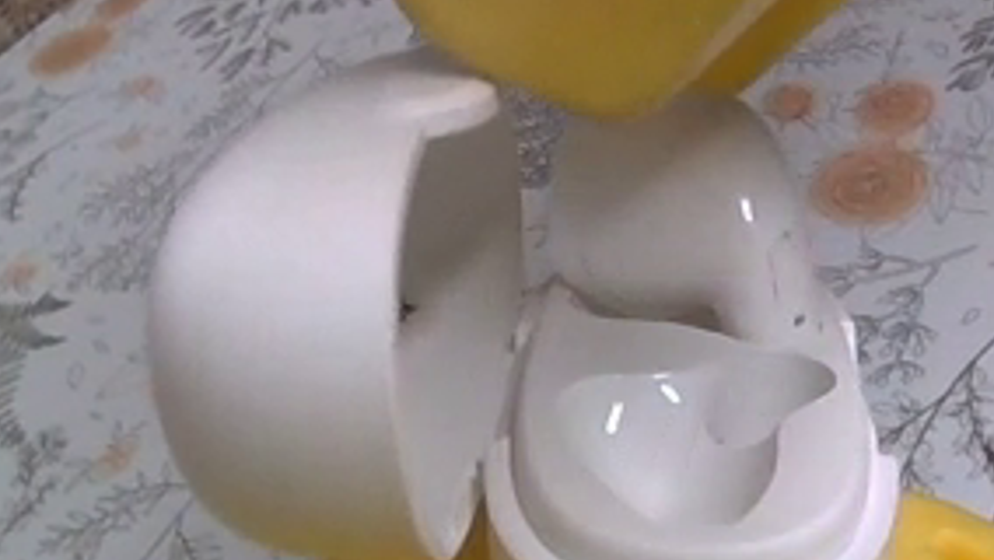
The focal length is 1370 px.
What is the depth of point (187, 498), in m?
0.407
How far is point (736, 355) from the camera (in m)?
0.071
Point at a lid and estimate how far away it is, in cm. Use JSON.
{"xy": [337, 271], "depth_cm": 5.8}
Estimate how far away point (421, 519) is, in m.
0.061
